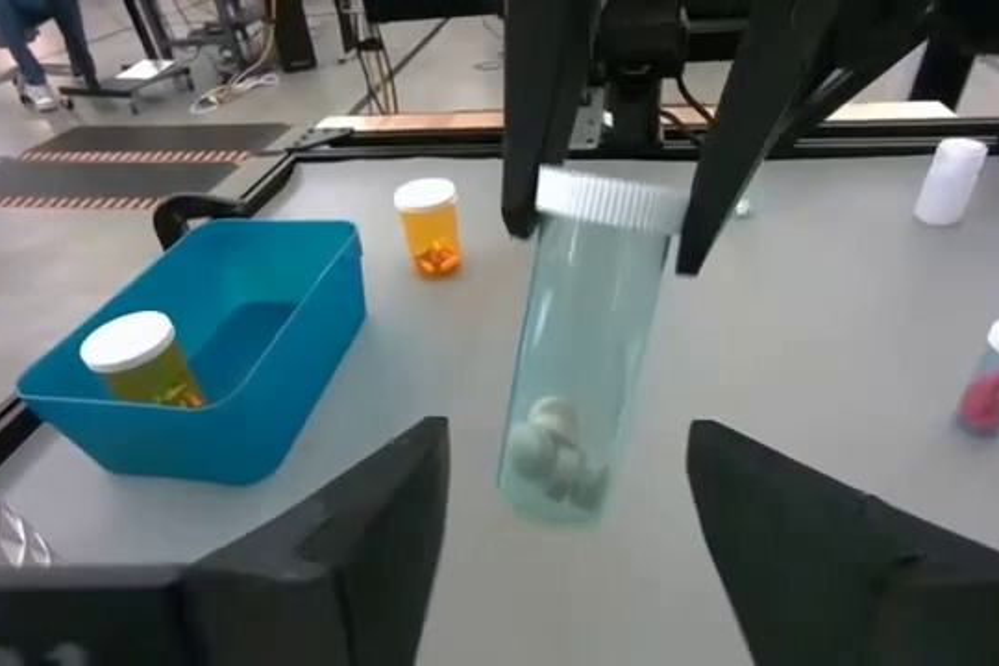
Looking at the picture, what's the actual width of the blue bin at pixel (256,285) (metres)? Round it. 0.19 m.
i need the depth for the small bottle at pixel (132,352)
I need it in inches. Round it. 12 in.
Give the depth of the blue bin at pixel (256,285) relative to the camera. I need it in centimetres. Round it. 45 cm.
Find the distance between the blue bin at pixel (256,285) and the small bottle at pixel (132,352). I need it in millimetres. 147 mm.
